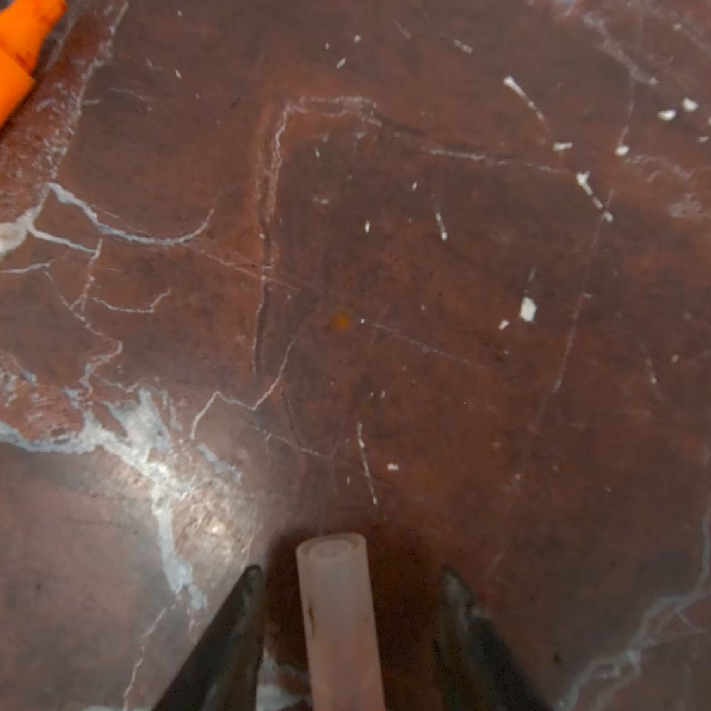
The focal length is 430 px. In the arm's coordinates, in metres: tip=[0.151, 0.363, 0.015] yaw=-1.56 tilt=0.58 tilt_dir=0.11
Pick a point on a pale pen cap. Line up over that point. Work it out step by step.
Pale pen cap: at (338, 616)
Going straight down, the gripper lands at: (339, 586)
Error right in the picture ≈ 0.000 m
Error up in the picture ≈ -0.005 m
Picture right, in the arm's axes = (cos(yaw), sin(yaw)) = (cos(-1.56), sin(-1.56)) = (0.011, -1.000)
Picture up, in the arm's axes = (-sin(yaw), cos(yaw)) = (1.000, 0.011)
Move = error right × picture right + error up × picture up = 0.000 × (0.011, -1.000) + (-0.005) × (1.000, 0.011) = (-0.005, 0.000) m
Goal = tip + move = (0.151, 0.363) + (-0.005, 0.000) = (0.146, 0.363) m
Distance to move = √((-0.005)² + 0.000²) = 0.005 m
Lined up to begin with (within 0.02 m)? 0.005 < 0.02, so yes
